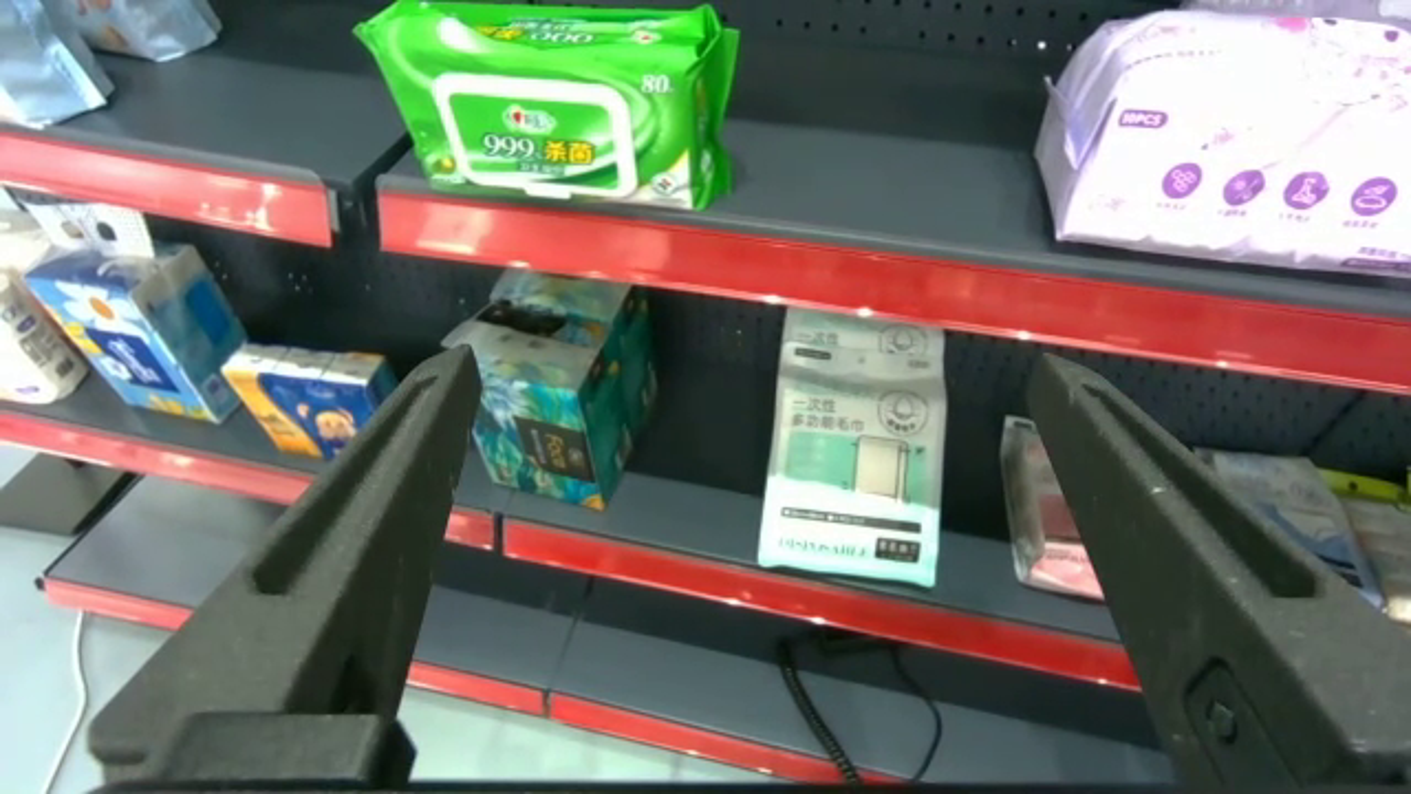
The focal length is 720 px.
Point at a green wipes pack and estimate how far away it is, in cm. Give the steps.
Location: (552, 100)
Edges: (393, 99), (724, 108)
Apparent span = sqrt((724 - 393)^2 + (108 - 99)^2) = 331 px
Actual span ≈ 19.0 cm
Distance = focal length * actual span / apparent span = 720 * 19.0 / 331 = 41.3 cm
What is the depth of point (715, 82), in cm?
40.1
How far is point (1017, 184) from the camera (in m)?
0.474
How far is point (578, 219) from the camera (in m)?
0.450
